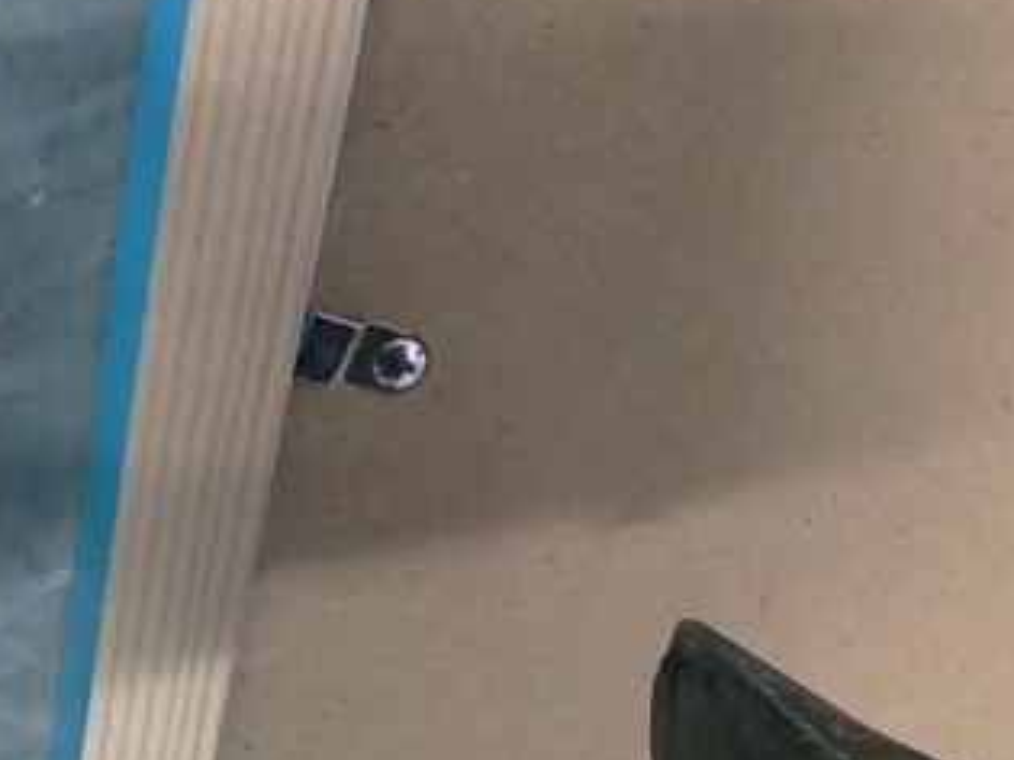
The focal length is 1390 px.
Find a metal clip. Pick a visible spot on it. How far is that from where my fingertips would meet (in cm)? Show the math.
Where the fingertips would meet: at (286, 639), depth ≈ 14.9 cm
Metal clip: at (368, 359), depth ≈ 15.3 cm
Ahead = object depth - fingertip depth = 15.3 - 14.9 = 0.4 cm
Right of the fingertips ≈ 0.9 cm
Down from the fingertips ≈ -3.0 cm
Total distance = sqrt(ahead^2 + right^2 + down^2) = sqrt(0.4^2 + 0.9^2 + (-3.0)^2) = 3.2 cm
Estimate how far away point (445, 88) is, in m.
0.14
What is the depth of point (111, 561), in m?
0.16
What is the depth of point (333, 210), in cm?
14.3
